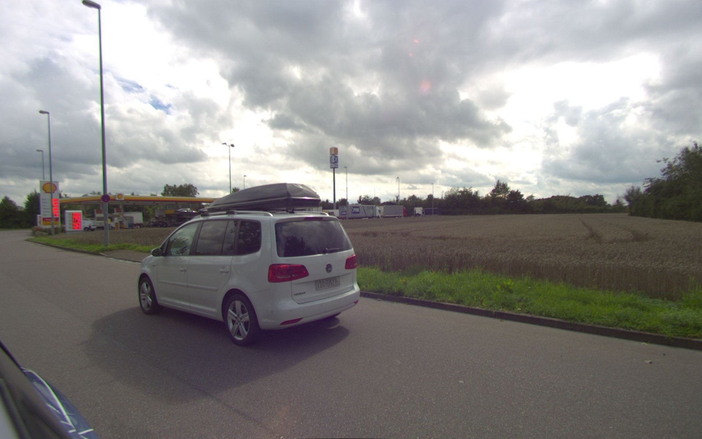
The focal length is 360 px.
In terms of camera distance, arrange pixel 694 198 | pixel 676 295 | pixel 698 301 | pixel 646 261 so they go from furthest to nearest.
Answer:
1. pixel 694 198
2. pixel 646 261
3. pixel 676 295
4. pixel 698 301

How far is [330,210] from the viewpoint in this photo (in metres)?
4.69

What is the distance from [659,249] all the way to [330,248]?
1038cm

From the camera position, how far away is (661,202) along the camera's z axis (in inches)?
1785

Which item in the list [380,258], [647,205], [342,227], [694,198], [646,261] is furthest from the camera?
[647,205]

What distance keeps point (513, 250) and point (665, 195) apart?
50.5 m

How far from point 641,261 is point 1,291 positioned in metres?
13.9

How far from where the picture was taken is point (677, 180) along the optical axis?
147 ft

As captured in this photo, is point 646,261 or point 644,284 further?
point 646,261

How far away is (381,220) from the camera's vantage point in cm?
468

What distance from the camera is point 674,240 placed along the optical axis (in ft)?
39.1

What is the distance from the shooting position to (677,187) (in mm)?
43440

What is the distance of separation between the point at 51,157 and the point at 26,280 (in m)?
33.6

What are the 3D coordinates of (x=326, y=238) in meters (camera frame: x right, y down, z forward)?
(-0.20, 0.20, 3.80)

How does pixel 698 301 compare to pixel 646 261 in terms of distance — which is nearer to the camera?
pixel 698 301

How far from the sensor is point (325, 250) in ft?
12.1

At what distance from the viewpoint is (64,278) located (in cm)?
1072

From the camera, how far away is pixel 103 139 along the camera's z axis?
18.6m

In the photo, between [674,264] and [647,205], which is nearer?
[674,264]

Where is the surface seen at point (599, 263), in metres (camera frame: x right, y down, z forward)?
(4.84, 0.83, 6.94)

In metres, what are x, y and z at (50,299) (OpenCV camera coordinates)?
(-6.23, 1.66, 7.70)

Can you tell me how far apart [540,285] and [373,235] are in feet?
12.4

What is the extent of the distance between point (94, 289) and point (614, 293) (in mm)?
10698
